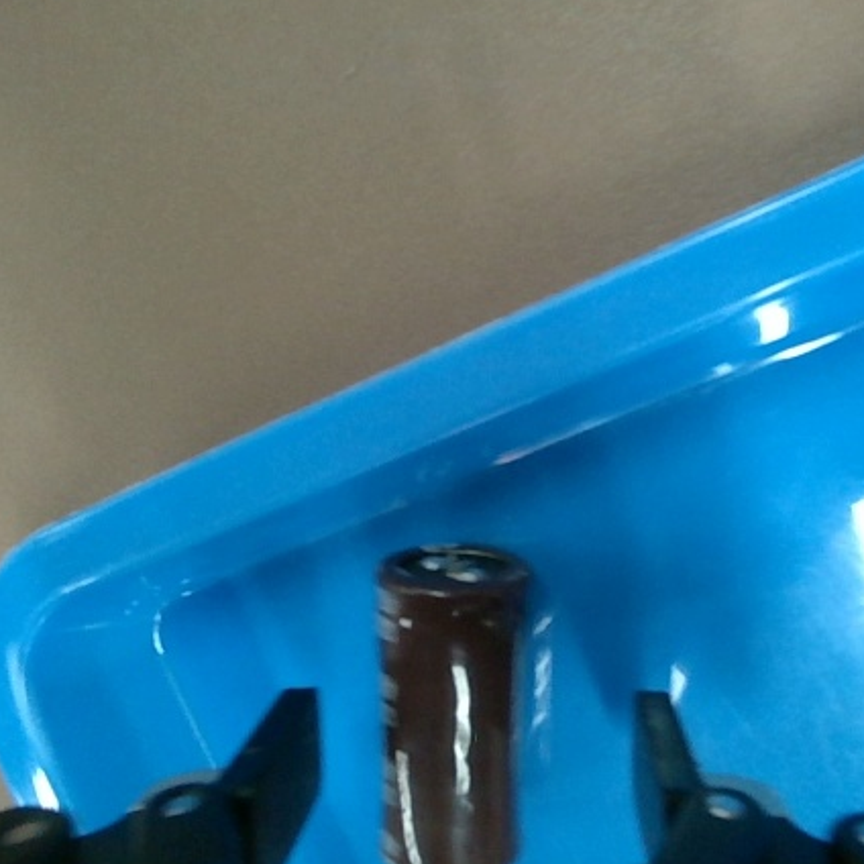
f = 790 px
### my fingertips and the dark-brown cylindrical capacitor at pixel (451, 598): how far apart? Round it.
Measured from the fingertips, the dark-brown cylindrical capacitor at pixel (451, 598) is 5 cm away.

